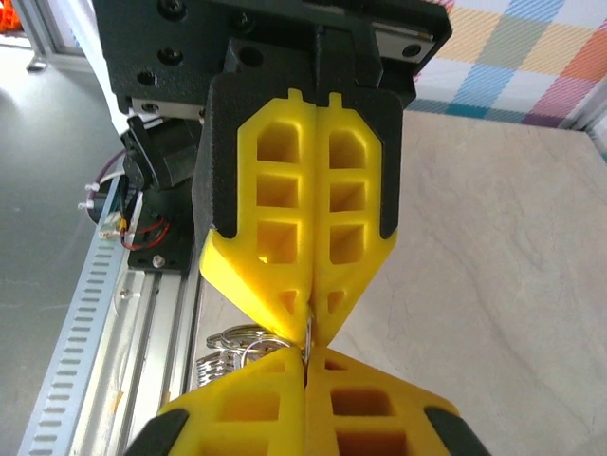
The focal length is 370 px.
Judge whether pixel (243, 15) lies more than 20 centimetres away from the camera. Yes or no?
No.
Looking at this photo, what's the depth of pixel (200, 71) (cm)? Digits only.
10.8
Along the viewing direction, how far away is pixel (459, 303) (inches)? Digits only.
18.7
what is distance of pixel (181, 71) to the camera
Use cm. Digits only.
10.7
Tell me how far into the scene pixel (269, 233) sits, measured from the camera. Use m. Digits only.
0.092
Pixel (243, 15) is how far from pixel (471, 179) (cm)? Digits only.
59.7
